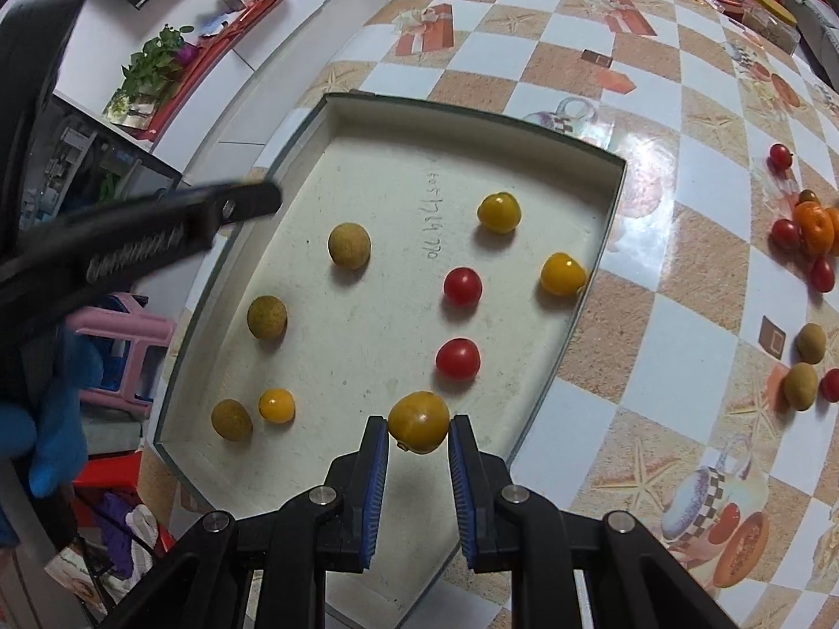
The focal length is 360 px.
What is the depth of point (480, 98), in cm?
21.3
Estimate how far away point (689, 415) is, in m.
0.146
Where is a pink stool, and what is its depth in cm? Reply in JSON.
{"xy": [128, 323], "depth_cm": 85.6}
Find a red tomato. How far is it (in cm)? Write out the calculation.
Position in the image: (458, 357)
Edges: (440, 349), (479, 368)
Size in pixels = √((479 − 440)² + (368 − 349)²) = 43 px
Actual size ≈ 2.1 cm
Distance from the camera = focal length × actual size / size in pixels = 360 × 2.1 / 43 = 17.6 cm
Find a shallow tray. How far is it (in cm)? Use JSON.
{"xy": [407, 169], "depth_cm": 21.1}
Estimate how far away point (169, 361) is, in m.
0.247
